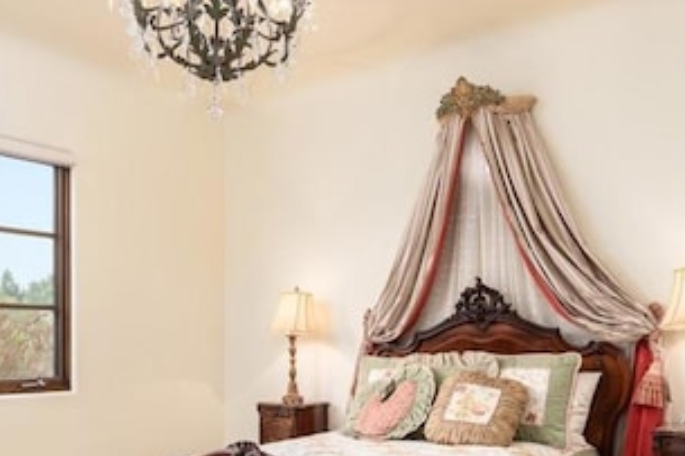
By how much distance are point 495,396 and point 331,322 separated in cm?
169

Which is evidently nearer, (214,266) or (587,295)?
(587,295)

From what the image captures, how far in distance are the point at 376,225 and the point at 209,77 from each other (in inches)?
93.0

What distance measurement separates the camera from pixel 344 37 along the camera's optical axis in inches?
175

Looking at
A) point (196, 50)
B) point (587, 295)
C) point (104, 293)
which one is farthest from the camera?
point (104, 293)

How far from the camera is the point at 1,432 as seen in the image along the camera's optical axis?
4042 millimetres

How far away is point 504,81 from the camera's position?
4352mm

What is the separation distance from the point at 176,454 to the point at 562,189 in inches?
120

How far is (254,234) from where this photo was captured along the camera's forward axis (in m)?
5.43

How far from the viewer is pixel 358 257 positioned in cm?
486

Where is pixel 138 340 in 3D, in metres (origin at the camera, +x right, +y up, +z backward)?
(-1.36, -0.75, -4.87)

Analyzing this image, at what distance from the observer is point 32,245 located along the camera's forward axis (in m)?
4.50

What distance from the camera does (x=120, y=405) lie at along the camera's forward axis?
15.4 feet

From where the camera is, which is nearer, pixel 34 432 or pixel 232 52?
pixel 232 52

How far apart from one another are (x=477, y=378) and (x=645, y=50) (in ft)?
6.14

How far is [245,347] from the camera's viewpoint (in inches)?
213

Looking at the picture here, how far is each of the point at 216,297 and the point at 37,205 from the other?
1.48m

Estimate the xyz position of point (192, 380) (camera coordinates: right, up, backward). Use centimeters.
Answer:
(-108, -109, -521)

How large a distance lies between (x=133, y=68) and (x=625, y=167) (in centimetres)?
304

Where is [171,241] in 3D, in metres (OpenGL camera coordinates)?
(-1.20, -0.10, -5.18)

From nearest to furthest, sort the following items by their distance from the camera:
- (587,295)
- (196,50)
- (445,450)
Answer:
(196,50)
(445,450)
(587,295)

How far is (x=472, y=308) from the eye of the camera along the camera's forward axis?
4166 mm

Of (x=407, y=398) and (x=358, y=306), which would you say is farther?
(x=358, y=306)
